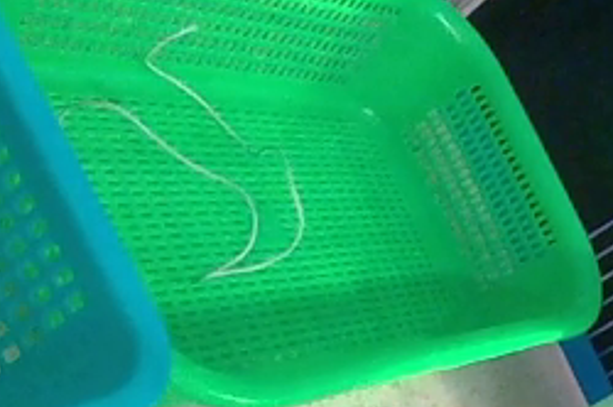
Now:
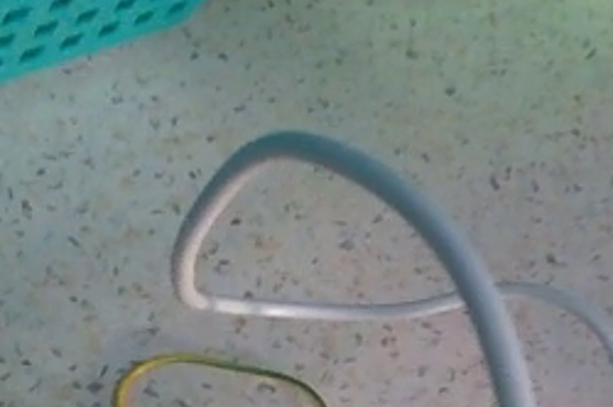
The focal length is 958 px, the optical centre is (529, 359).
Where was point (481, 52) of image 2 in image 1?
out of view
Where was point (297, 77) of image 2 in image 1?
out of view
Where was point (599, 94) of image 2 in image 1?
out of view
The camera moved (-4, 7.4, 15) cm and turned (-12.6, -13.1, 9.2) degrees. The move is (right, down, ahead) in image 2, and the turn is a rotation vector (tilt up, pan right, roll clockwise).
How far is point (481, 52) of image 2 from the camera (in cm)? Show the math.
In image 1: out of view, so can't triangulate
Depth by eye ≈ 33.9 cm
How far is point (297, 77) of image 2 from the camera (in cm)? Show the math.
In image 1: out of view, so can't triangulate
Depth by eye ≈ 29.3 cm
